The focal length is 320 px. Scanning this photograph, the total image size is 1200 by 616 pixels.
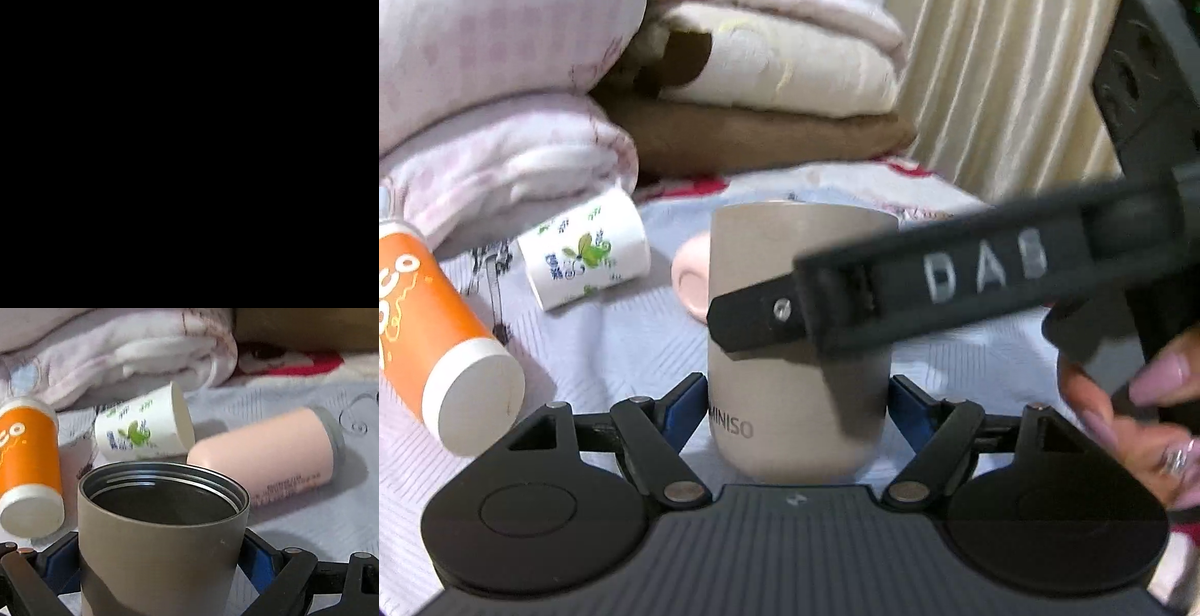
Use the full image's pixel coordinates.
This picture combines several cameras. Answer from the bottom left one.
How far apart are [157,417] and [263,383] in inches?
6.48

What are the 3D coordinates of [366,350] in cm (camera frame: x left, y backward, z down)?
(-27.7, -41.5, -17.1)

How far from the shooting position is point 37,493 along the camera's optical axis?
23.2cm

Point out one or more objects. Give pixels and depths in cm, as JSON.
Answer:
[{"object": "beige cup", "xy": [162, 530], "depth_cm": 10.2}, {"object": "fallen pink cup", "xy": [264, 458], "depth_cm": 21.2}]

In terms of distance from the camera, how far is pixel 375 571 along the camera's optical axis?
79mm

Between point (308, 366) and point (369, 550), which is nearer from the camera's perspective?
point (369, 550)

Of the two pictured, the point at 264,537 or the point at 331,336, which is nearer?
the point at 264,537

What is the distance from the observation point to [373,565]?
8.1 centimetres

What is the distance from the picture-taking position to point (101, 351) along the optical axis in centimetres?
34.0

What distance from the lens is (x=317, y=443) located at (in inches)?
8.27

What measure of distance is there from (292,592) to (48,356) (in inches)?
15.25

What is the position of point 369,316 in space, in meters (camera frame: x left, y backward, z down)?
(-0.263, -0.367, -0.208)

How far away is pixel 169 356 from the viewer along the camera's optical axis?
0.34m

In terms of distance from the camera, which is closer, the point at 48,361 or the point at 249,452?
the point at 249,452

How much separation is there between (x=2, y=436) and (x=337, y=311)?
44.7 centimetres

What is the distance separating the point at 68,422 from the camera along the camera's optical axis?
379mm

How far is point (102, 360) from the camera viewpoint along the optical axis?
34.5 centimetres

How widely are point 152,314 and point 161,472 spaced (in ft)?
0.84
